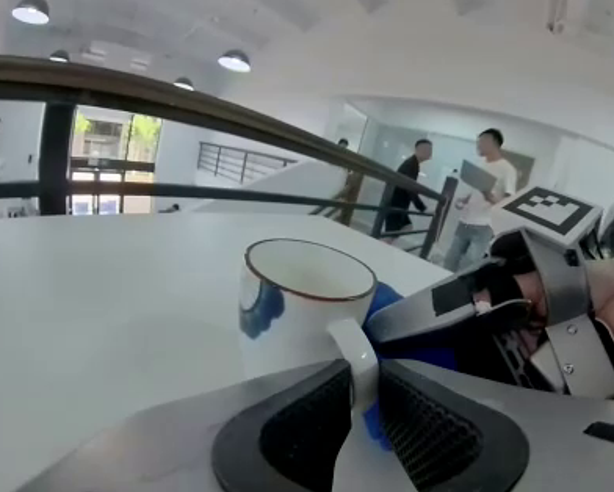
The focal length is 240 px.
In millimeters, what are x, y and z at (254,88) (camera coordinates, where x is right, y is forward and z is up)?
(-1231, 4583, 3306)

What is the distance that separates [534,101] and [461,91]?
2.919ft

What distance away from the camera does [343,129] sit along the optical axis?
160.46 inches

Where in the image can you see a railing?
(166,97)

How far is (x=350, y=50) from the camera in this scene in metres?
3.057

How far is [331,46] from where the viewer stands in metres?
3.249

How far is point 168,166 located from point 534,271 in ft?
21.456

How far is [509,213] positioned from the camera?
0.128m

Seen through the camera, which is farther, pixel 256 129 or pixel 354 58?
pixel 354 58

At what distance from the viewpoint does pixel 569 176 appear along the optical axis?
1652 millimetres

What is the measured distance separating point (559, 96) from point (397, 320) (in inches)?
131.95

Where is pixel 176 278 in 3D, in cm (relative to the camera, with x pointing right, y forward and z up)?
(-15.3, 27.0, -3.7)

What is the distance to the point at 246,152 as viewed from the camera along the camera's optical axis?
15.622 ft

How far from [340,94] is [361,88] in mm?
368

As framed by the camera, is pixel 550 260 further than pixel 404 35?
No

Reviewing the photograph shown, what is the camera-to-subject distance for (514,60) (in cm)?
163.0

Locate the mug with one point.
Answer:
(299, 300)

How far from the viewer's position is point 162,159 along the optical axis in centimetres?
520.2

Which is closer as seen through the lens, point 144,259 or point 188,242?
point 144,259
